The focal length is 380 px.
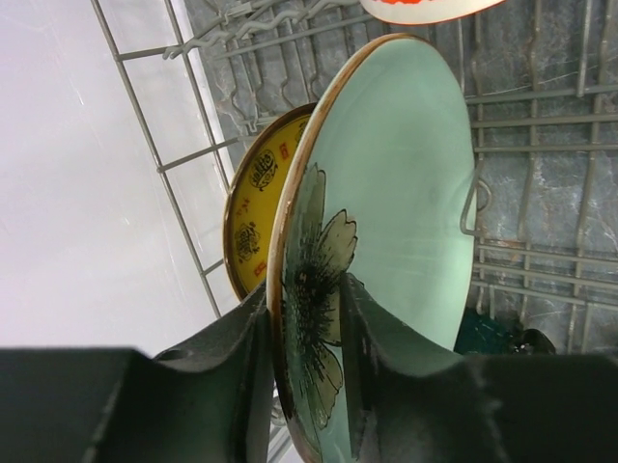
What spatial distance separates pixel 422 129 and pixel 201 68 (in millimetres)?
250

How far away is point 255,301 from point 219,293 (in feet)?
1.050

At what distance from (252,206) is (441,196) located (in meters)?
0.109

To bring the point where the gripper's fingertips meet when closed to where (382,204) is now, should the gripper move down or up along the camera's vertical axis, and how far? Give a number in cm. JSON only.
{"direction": "up", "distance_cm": 3.1}

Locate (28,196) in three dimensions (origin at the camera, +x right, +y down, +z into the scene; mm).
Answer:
(-217, -28, 284)

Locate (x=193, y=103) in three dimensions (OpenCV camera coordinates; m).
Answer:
(-0.120, -0.128, 0.373)

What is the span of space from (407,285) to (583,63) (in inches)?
5.60

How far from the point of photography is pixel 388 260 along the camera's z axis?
188 mm

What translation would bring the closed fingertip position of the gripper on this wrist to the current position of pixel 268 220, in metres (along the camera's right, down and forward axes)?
(-0.026, -0.026, 0.079)

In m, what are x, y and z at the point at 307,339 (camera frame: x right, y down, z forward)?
(-0.002, 0.035, 0.124)

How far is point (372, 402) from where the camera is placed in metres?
0.065

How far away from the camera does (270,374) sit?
0.360 feet

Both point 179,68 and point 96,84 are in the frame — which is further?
point 179,68

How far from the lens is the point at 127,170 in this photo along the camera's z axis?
0.339m

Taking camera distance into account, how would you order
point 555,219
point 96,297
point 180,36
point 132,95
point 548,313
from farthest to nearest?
point 96,297
point 180,36
point 132,95
point 548,313
point 555,219

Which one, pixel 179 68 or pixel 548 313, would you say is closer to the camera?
pixel 548 313

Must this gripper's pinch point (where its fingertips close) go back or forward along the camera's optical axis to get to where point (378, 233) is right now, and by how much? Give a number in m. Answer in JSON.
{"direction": "forward", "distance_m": 0.024}

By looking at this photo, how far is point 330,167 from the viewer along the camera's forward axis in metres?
0.130

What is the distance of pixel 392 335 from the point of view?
0.084 metres

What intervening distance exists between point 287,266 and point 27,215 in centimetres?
27.4

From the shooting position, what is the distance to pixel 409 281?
20.8 centimetres

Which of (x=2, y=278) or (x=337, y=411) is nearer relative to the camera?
(x=337, y=411)

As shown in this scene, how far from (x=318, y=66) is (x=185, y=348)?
0.250 metres

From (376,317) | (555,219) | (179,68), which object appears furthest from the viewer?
(179,68)

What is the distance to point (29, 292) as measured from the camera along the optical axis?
292mm

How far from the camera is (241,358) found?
0.071 m

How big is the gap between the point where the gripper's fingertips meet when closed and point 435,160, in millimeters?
103
